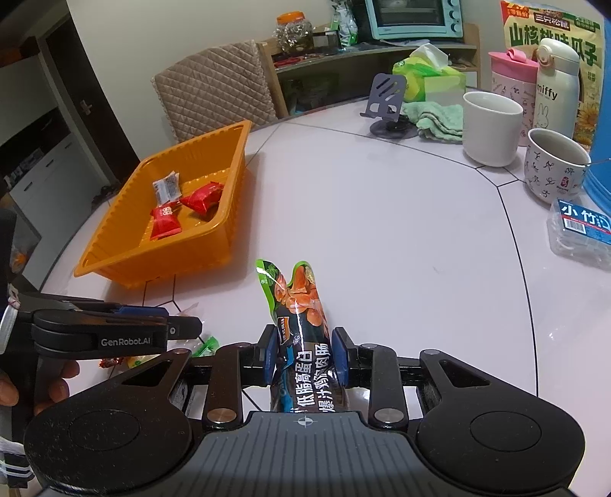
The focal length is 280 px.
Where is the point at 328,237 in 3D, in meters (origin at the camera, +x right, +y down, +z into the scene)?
(0.023, -0.027, 0.288)

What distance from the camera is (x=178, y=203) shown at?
391 millimetres

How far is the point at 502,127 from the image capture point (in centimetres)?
24.8

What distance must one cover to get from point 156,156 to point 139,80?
98.2 centimetres

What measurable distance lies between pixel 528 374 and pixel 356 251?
19.0cm

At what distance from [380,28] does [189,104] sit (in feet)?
2.627

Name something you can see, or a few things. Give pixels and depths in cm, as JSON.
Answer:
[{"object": "green-edged sausage packet", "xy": [298, 306], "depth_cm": 14.2}]

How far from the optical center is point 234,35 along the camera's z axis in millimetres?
923

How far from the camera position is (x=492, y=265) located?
21.8 cm

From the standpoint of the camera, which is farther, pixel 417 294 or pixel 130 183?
pixel 130 183

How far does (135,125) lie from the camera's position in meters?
1.101

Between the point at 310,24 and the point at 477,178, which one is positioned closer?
the point at 477,178

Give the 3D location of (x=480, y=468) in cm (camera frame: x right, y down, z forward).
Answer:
(3.3, 3.8, 3.5)

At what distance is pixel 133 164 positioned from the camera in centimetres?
258.5

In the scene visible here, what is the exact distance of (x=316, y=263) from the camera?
0.885 feet

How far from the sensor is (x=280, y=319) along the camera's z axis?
0.465ft

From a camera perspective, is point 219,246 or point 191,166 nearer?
point 219,246

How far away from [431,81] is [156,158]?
0.500 meters
